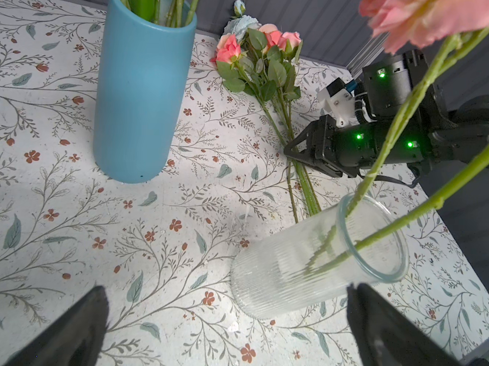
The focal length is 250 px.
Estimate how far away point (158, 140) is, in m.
0.287
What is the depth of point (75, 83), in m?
0.389
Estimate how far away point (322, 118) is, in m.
0.374
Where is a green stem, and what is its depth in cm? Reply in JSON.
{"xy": [191, 14], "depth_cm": 21.4}
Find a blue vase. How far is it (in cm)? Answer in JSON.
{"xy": [146, 50], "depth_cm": 20.1}
